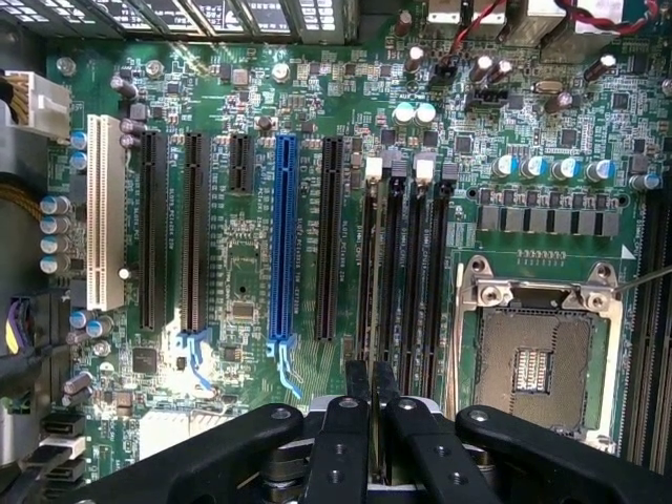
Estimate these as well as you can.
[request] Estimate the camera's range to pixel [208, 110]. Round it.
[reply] 7 inches.
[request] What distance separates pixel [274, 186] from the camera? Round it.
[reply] 7 inches.
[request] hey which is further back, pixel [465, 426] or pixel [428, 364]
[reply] Pixel [428, 364].
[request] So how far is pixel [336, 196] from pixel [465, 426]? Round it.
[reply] 4 inches.
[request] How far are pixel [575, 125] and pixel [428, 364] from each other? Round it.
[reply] 5 inches.
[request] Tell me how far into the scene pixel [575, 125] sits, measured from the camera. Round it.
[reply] 7 inches.
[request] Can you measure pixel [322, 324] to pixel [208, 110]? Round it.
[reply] 4 inches.
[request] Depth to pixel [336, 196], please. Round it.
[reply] 7 inches.
